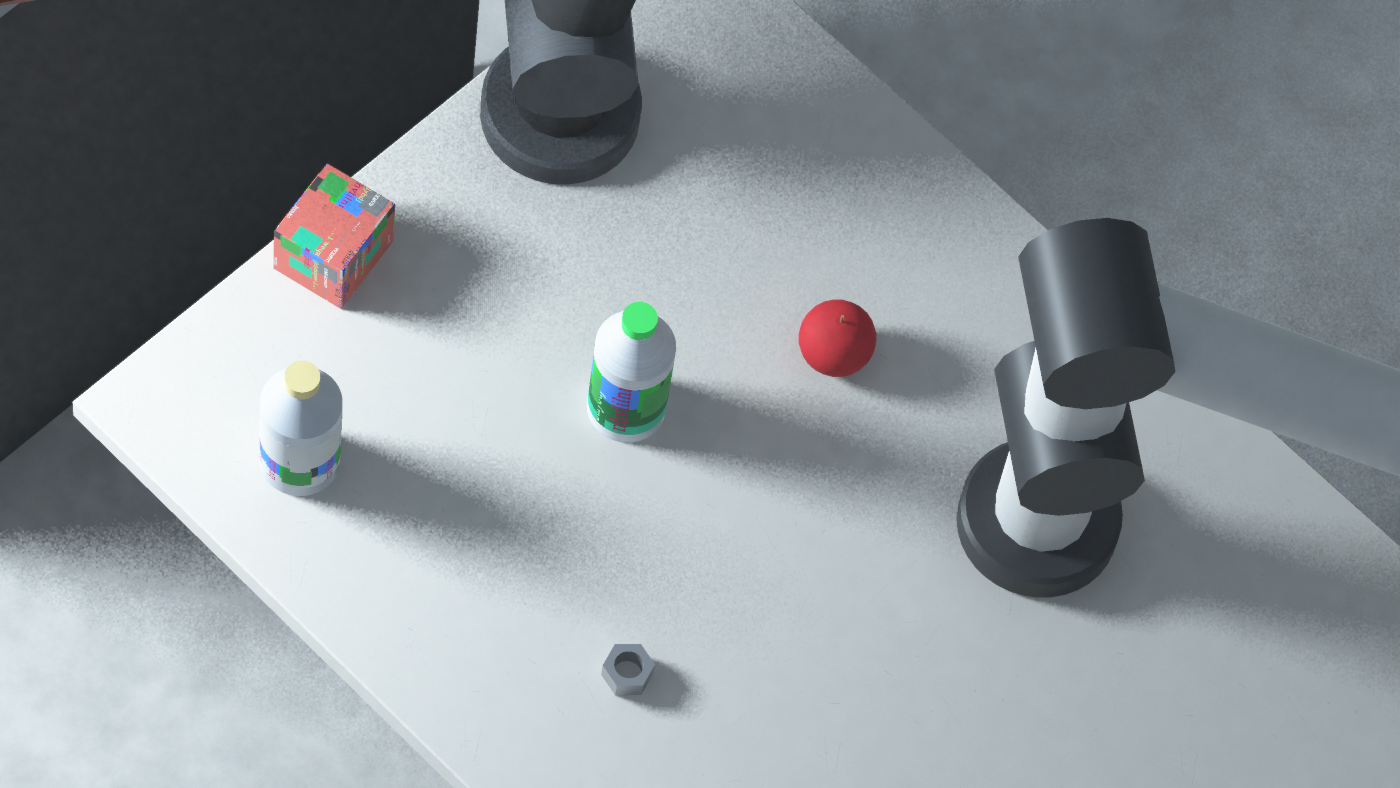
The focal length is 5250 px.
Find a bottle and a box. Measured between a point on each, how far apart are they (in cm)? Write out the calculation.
Bottle: at (300, 429), depth: about 440.1 cm
Box: at (333, 236), depth: about 454.1 cm
Gap in the image plane: about 16.7 cm
Depth gap = 454.1 - 440.1 = 14.0 cm
Straight-line distance = sqrt(gap in the image plane^2 + depth gap^2) = sqrt(16.7^2 + 14.0^2) = 21.8 cm
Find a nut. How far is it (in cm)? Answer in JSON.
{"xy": [633, 656], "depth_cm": 444.7}
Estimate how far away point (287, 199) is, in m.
5.304
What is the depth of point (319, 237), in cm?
453.9
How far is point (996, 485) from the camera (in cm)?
452.3
